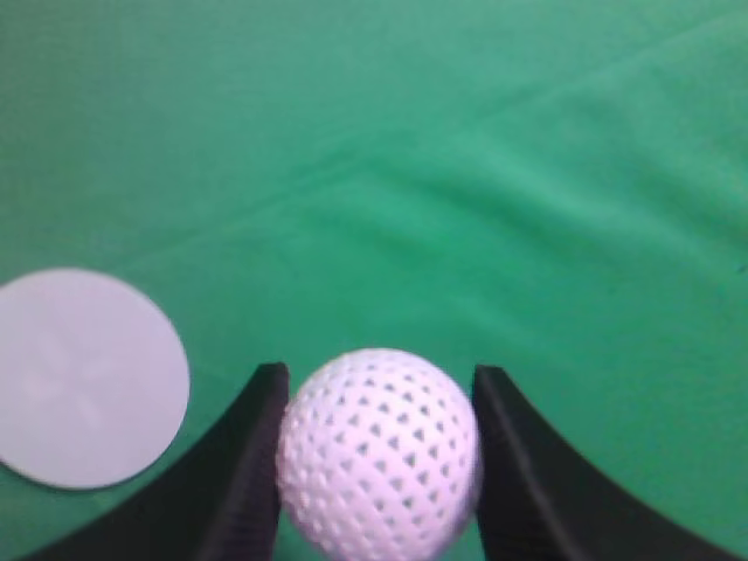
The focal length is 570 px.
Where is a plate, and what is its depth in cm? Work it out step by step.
Position in the image: (82, 375)
Edges: (95, 272), (95, 487)
Size in the image = 487 - 272 = 215 px
True size ~ 11.3 cm
Distance = focal length * true size / size in the image = 570 * 11.3 / 215 = 30.0 cm
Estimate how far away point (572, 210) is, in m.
0.255
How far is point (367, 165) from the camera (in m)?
0.267
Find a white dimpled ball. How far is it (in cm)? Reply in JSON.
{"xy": [380, 455], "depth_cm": 9.1}
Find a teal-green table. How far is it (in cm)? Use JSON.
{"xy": [492, 175], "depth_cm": 25.9}
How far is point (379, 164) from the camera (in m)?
0.266
